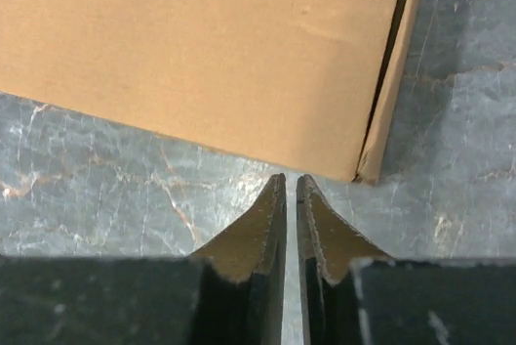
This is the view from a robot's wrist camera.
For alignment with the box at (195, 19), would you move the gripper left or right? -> left
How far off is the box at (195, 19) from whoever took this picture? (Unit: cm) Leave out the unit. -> 21.5
